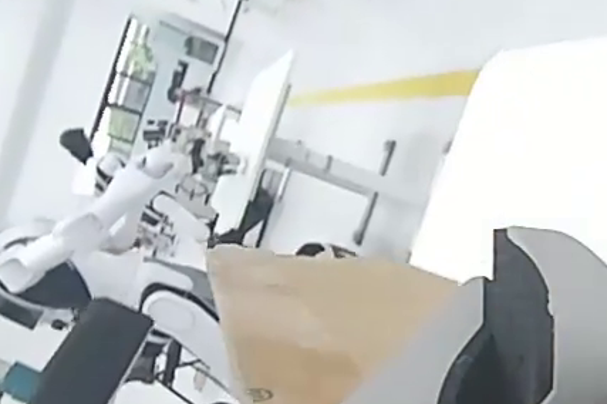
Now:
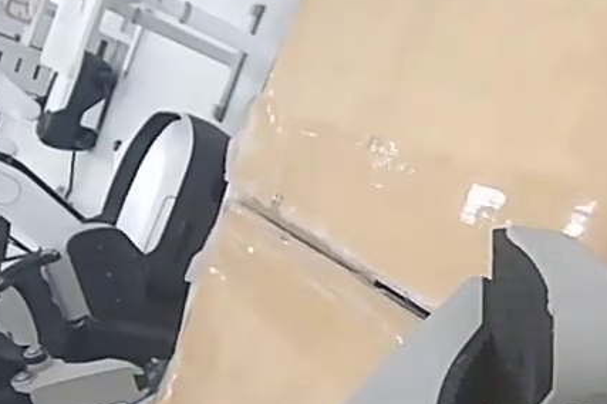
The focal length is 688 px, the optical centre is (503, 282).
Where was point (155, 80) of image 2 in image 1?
[303, 214]
